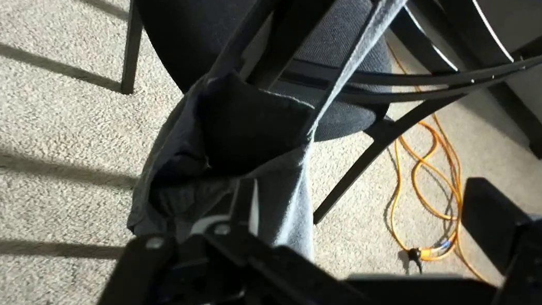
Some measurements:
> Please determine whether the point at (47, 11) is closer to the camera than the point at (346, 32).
no
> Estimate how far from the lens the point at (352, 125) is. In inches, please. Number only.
24.3
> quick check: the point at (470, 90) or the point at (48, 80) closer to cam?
point at (470, 90)
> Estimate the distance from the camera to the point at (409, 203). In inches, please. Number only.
47.5
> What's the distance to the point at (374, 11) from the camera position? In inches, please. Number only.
8.8
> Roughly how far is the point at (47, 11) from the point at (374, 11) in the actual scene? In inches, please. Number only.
44.6
